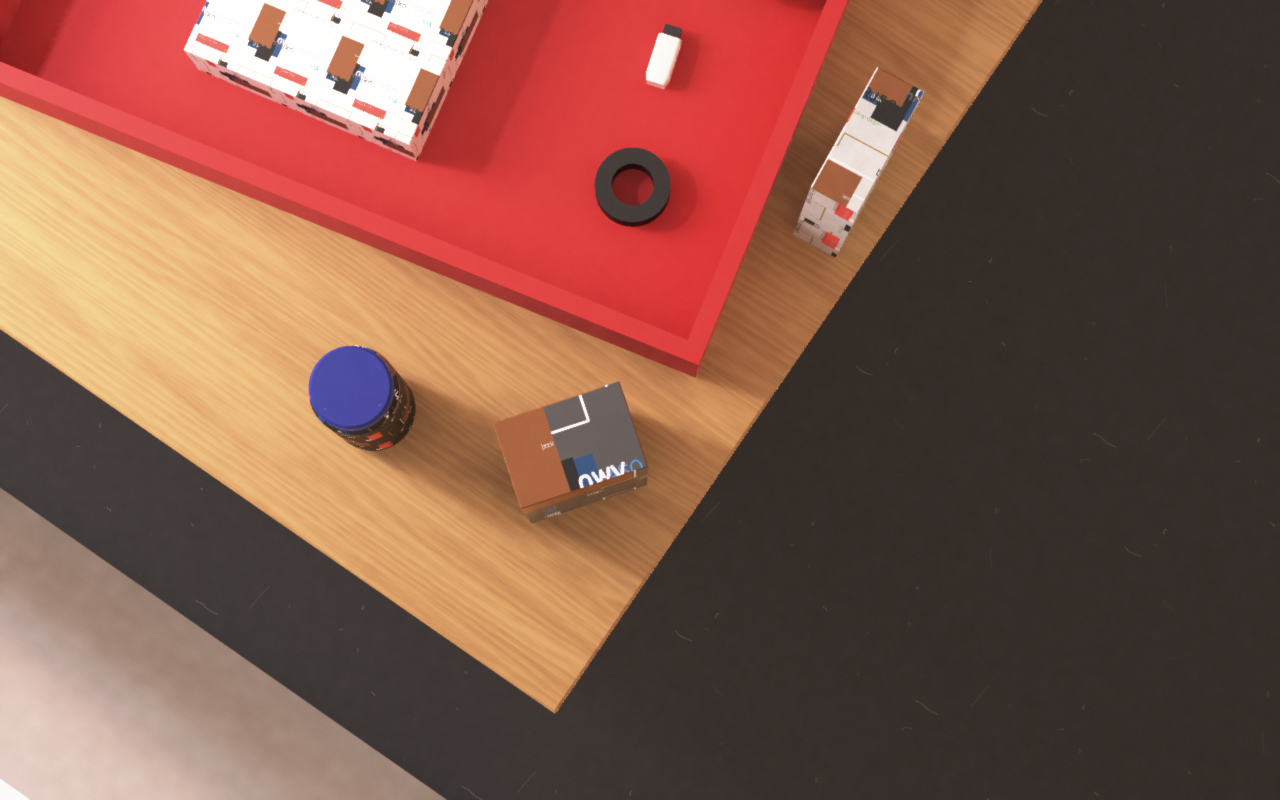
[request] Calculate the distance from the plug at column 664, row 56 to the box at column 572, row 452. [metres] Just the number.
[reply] 0.35
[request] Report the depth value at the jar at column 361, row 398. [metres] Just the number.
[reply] 1.53
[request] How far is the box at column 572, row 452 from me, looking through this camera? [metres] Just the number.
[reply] 1.50
